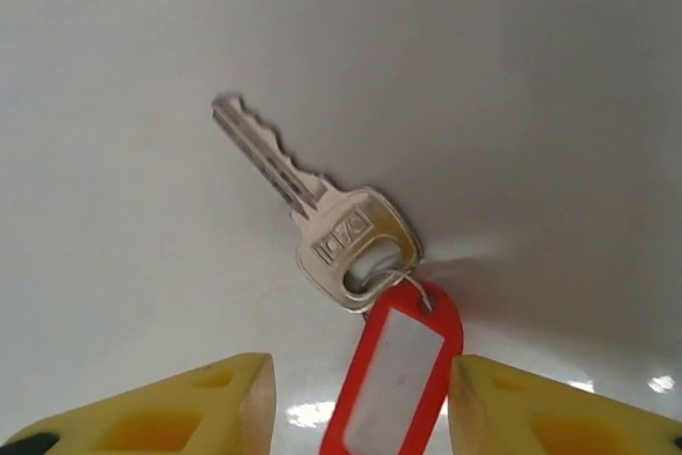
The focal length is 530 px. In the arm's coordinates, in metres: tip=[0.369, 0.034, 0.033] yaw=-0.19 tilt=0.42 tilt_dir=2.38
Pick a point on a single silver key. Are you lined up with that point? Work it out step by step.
Single silver key: at (318, 218)
Where the gripper would land: (380, 349)
Offset right in the image ≈ -0.017 m
Offset up in the image ≈ 0.022 m
Image right, in the arm's axes = (cos(yaw), sin(yaw)) = (cos(-0.19), sin(-0.19)) = (0.982, -0.189)
Image up, in the arm's axes = (-sin(yaw), cos(yaw)) = (0.189, 0.982)
Move = offset right × image right + offset up × image up = -0.017 × (0.982, -0.189) + 0.022 × (0.189, 0.982) = (-0.013, 0.025) m
Goal = tip + move = (0.369, 0.034) + (-0.013, 0.025) = (0.356, 0.059) m
Length of the move = √((-0.013)² + 0.025²) = 0.028 m
Lined up (within 0.02 m)? 0.028 ≥ 0.02, so no
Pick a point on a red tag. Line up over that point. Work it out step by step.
Red tag: at (387, 383)
Where the gripper would land: (380, 349)
Offset right in the image ≈ 0.002 m
Offset up in the image ≈ -0.006 m
Image right, in the arm's axes = (cos(yaw), sin(yaw)) = (cos(-0.19), sin(-0.19)) = (0.982, -0.189)
Image up, in the arm's axes = (-sin(yaw), cos(yaw)) = (0.189, 0.982)
Move = offset right × image right + offset up × image up = 0.002 × (0.982, -0.189) + (-0.006) × (0.189, 0.982) = (0.001, -0.006) m
Goal = tip + move = (0.369, 0.034) + (0.001, -0.006) = (0.370, 0.028) m
Length of the move = √(0.001² + (-0.006)²) = 0.006 m
Lined up before moving (within 0.02 m)? 0.006 < 0.02, so yes
